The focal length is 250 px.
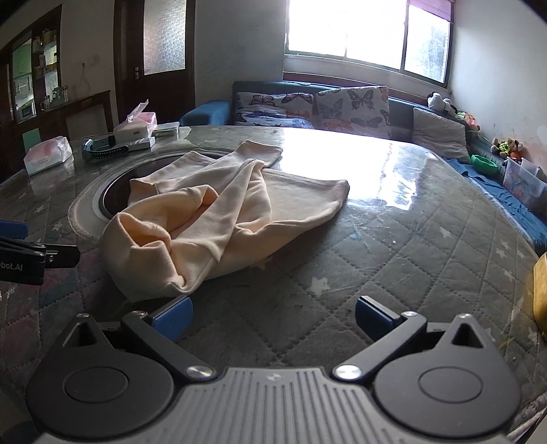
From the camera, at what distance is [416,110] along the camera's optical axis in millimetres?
1791

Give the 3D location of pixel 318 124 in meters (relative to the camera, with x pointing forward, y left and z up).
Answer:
(1.862, -0.354, 0.896)

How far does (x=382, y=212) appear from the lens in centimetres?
31.3

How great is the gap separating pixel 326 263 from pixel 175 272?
0.136 metres

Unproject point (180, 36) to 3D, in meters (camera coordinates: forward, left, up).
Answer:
(1.853, 0.949, 2.053)

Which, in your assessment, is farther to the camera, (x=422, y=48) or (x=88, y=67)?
(x=422, y=48)

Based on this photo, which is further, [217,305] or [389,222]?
[389,222]

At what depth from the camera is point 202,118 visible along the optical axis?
136.2 centimetres

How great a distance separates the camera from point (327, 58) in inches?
87.01

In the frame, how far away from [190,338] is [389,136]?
2.171m

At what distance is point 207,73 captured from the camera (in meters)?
1.848

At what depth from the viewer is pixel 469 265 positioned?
0.235 m

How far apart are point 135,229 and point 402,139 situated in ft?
7.627

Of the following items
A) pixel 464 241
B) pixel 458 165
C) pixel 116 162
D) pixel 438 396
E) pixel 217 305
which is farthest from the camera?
pixel 458 165

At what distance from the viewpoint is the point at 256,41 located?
1.693m

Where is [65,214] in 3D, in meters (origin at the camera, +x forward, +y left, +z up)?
(0.281, 0.307, 0.033)

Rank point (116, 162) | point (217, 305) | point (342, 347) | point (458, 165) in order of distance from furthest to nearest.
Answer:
point (458, 165)
point (116, 162)
point (217, 305)
point (342, 347)

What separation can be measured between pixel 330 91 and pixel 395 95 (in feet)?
3.072

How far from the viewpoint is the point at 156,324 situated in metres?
0.088

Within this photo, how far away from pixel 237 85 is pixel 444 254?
211.4cm

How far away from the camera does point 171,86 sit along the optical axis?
2.057 m

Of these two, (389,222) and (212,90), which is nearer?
(389,222)

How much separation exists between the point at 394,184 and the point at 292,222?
0.866ft
